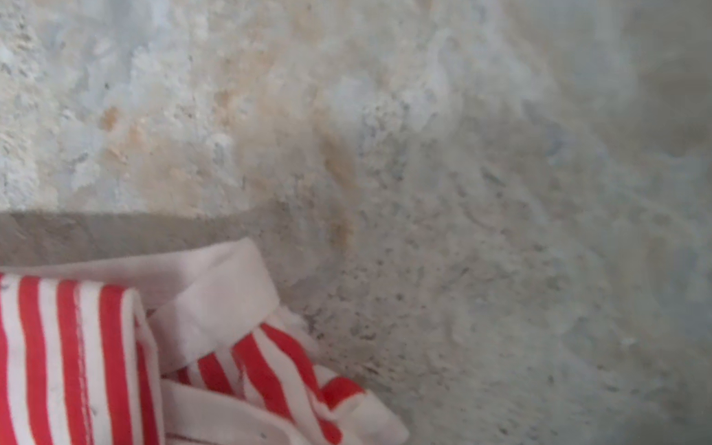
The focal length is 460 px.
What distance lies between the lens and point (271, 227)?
0.314 feet

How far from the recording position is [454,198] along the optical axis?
9.4 centimetres

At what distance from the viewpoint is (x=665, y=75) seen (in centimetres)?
9.2

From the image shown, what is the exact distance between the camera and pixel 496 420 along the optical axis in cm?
9.5

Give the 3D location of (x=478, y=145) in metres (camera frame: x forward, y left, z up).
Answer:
(0.094, -0.020, 0.012)

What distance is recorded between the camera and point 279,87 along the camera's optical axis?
0.10m

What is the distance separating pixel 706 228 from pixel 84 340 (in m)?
0.11

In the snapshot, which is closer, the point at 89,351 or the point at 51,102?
the point at 89,351

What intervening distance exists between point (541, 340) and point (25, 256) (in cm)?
11.4

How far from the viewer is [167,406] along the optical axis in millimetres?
82

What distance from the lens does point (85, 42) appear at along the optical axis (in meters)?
0.10

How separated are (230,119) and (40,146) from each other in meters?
0.05

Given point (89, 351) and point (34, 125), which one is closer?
point (89, 351)

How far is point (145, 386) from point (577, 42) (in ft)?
0.31

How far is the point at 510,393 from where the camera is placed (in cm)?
9.5

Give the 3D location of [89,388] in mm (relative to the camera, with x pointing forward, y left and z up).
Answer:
(77, 51, -29)

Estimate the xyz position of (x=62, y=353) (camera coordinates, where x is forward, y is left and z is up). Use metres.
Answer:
(0.077, 0.057, -0.023)

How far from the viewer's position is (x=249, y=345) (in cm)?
8.8

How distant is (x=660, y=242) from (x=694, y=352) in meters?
0.02

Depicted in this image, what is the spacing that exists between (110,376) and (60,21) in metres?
0.07
